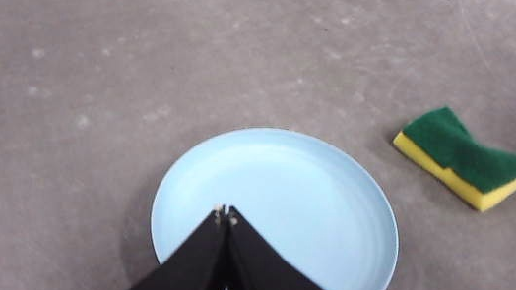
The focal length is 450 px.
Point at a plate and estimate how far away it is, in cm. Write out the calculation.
Position in the image: (312, 202)
Endpoints: (162, 181), (397, 236)
Size in the image = √((397 − 162)² + (236 − 181)²) = 241 px
True size ≈ 20.0 cm
Distance = focal length × true size ÷ size in the image = 450 × 20.0 ÷ 241 = 37.3 cm
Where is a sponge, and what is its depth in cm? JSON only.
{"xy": [483, 174], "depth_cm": 39.8}
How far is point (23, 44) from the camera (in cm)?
57.2
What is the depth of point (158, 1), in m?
0.665
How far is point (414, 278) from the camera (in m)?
0.362
